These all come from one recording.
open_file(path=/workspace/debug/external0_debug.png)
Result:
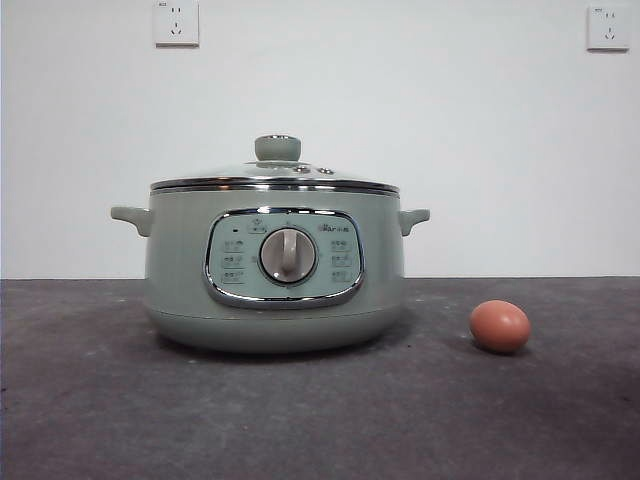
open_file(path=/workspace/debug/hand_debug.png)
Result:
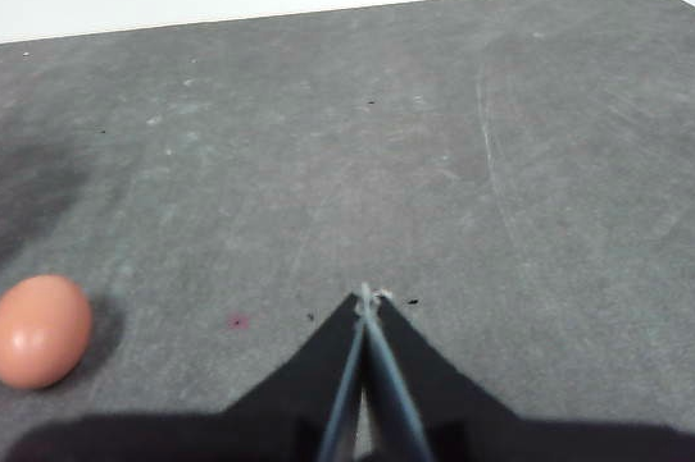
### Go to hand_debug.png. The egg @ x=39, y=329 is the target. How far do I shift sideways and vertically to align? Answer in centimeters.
left by 14.4, then down by 7.3

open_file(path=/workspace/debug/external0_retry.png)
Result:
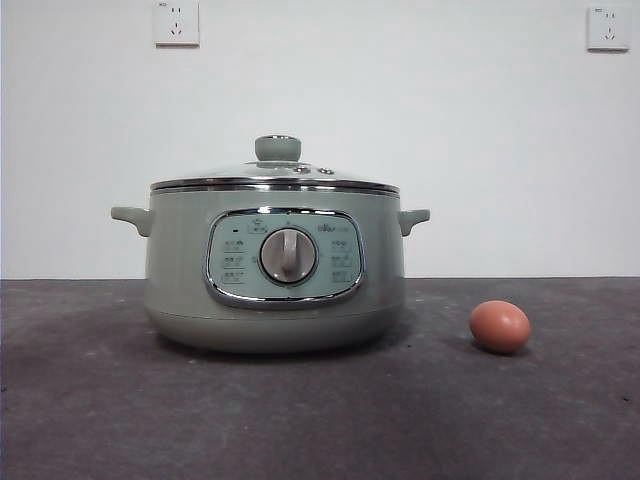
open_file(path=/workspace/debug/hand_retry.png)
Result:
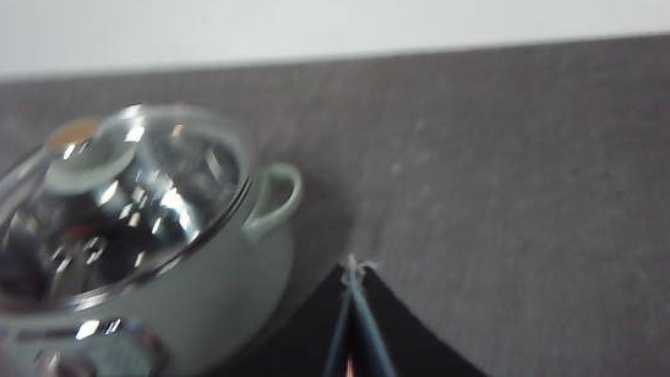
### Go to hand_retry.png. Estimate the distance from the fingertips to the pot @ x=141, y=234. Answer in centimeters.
44.7

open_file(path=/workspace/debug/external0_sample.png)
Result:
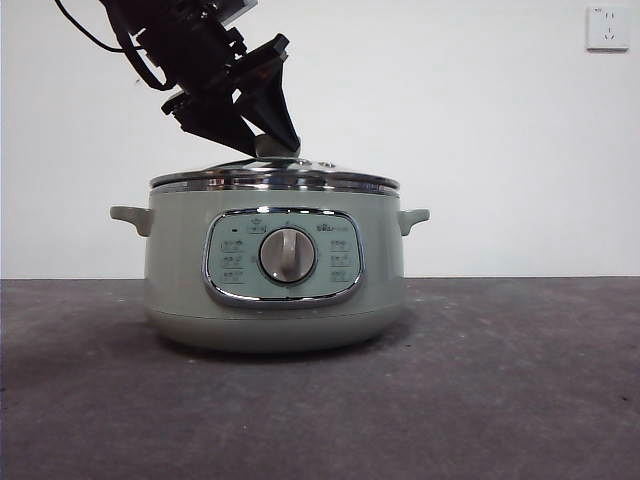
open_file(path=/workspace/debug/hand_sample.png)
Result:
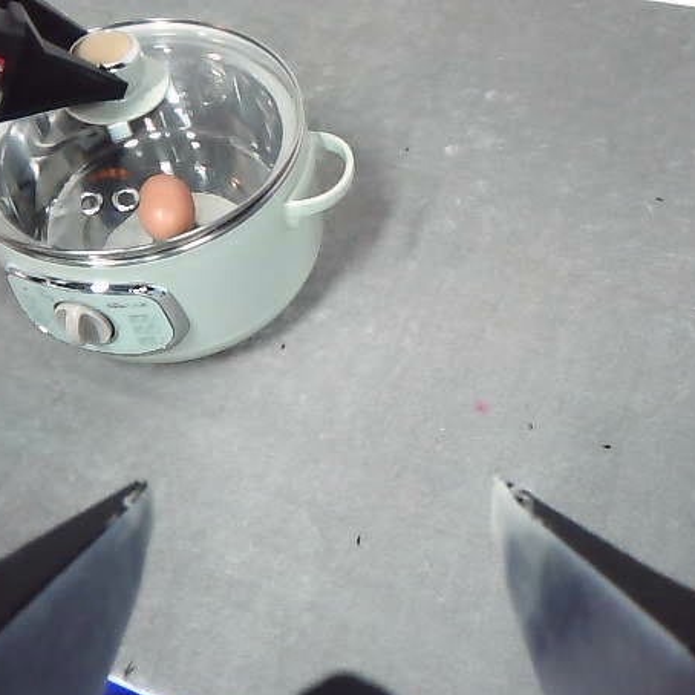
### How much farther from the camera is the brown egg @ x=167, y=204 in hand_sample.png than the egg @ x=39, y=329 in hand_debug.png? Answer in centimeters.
25.4

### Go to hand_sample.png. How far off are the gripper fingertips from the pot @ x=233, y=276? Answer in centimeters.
33.9

